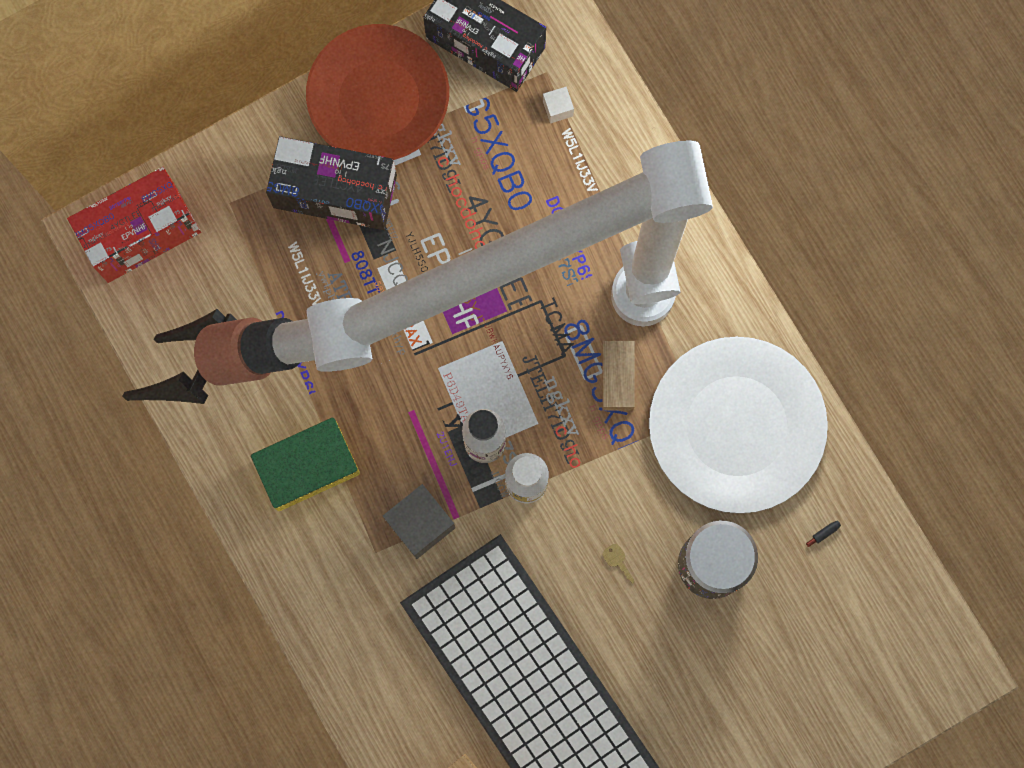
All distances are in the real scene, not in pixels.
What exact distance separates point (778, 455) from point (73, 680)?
135.8 centimetres

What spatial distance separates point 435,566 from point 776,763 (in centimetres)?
41.7

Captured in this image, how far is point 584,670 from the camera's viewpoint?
209.9 centimetres

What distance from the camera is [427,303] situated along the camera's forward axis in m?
1.800

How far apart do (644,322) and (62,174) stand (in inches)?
31.91

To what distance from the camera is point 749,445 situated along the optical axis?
214.8 cm

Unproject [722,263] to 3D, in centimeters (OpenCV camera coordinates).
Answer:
(23.2, -13.3, 218.6)

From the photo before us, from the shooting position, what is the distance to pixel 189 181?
2.203m

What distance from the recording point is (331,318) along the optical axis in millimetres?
1835

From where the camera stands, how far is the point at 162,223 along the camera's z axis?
6.935ft

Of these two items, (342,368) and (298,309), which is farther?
(298,309)

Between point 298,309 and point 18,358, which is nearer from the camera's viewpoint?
point 298,309

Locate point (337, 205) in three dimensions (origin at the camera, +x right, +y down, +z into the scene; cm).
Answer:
(-18.7, -19.1, 212.7)

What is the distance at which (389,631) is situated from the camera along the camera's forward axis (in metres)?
2.120

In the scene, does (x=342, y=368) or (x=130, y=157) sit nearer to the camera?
(x=342, y=368)

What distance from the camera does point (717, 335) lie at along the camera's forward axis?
217.3 centimetres

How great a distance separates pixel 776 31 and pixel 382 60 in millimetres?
1154
